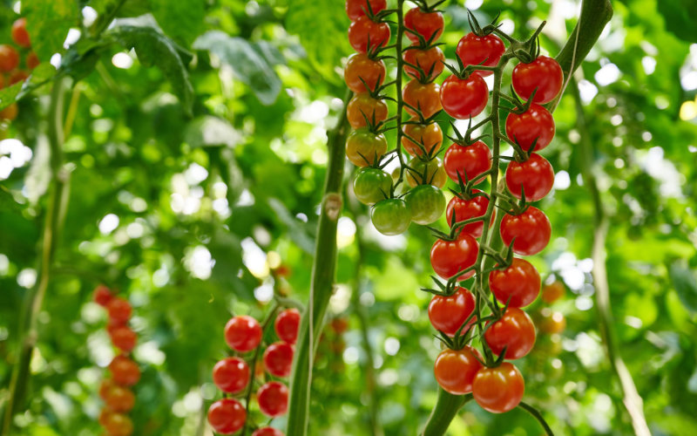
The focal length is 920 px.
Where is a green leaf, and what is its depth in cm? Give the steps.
Position in the image: (243, 63)
Edges: (206, 32), (278, 92)
Size in pixels = √((278 - 206)² + (92 - 32)²) = 94 px
True size ≈ 8.5 cm
Depth = focal length · true size / size in pixels = 920 · 8.5 / 94 = 83.2 cm
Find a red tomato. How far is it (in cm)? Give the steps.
Position in the image: (498, 388)
Edges: (474, 398), (522, 378)
Size in pixels = √((522 - 474)² + (398 - 378)²) = 52 px
True size ≈ 2.8 cm
Depth = focal length · true size / size in pixels = 920 · 2.8 / 52 = 49.5 cm
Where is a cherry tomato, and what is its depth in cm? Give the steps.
Position in the image: (511, 334)
Edges: (494, 353), (528, 316)
Size in pixels = √((528 - 494)² + (353 - 316)²) = 50 px
True size ≈ 2.7 cm
Depth = focal length · true size / size in pixels = 920 · 2.7 / 50 = 49.7 cm
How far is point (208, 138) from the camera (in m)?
0.968
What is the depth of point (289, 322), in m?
0.810
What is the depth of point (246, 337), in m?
0.795
